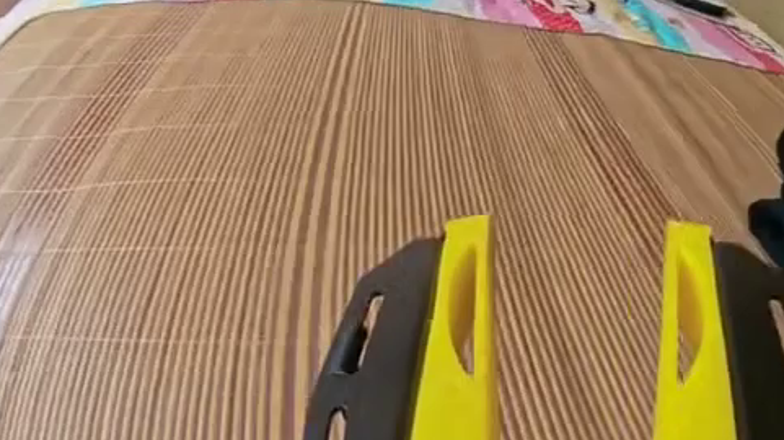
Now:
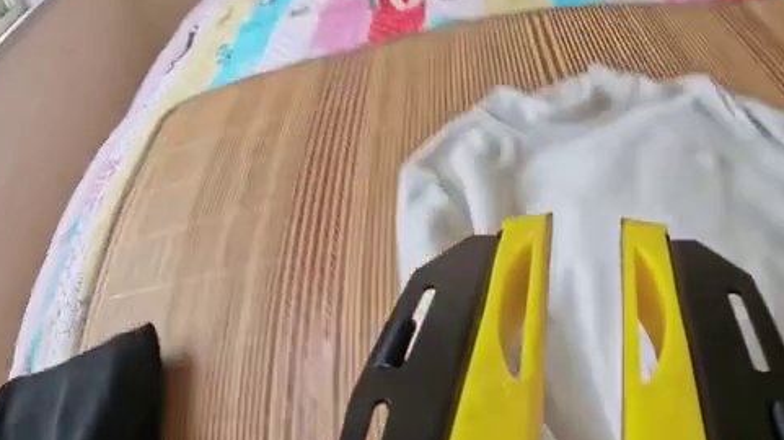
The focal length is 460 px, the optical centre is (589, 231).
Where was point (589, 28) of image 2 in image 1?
[400, 24]
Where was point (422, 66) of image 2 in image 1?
[243, 21]
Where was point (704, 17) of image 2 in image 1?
[515, 37]
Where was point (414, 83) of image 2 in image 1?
[230, 32]
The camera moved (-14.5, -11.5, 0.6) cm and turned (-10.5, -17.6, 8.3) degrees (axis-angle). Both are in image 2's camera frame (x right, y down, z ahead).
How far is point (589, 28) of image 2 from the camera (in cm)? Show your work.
In image 1: (400, 24)
Lens distortion: too large to triangulate
Estimated depth ~ 63.8 cm
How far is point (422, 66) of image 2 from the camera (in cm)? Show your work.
In image 1: (243, 21)
Lens distortion: too large to triangulate
Estimated depth ~ 58.7 cm
